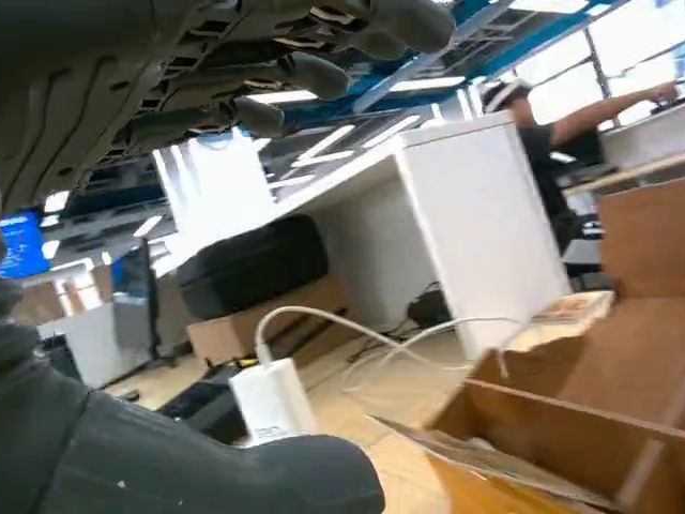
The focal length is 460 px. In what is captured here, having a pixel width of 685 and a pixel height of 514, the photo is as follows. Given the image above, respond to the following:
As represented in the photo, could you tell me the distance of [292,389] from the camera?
0.382m

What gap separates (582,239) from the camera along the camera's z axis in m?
1.909

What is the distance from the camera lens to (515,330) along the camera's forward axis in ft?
1.737

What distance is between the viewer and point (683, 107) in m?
2.591

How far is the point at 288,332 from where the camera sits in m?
0.762

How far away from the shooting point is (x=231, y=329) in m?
0.716

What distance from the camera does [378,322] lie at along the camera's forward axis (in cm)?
84.0
